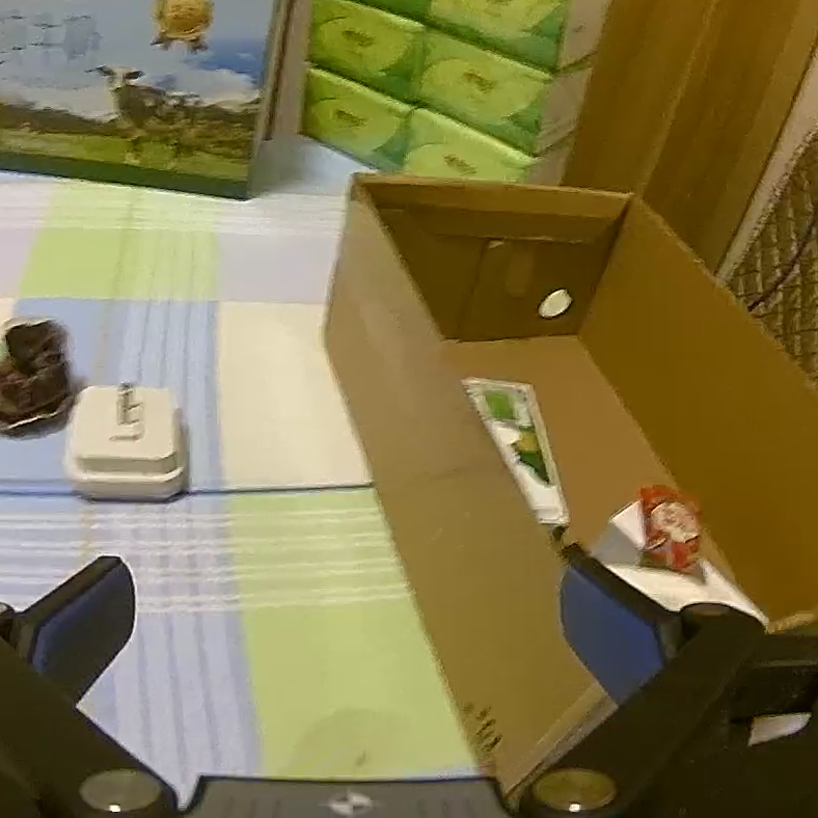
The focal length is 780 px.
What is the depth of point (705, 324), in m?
0.46
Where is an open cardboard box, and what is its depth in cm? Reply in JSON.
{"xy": [472, 551], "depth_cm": 32.3}
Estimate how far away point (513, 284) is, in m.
0.55
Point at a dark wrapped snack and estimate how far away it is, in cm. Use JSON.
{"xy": [22, 380], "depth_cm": 41.8}
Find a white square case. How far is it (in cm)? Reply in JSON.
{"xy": [127, 441], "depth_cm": 40.3}
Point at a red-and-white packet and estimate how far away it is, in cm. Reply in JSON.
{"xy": [667, 527], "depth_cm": 38.3}
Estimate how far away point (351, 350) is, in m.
0.47
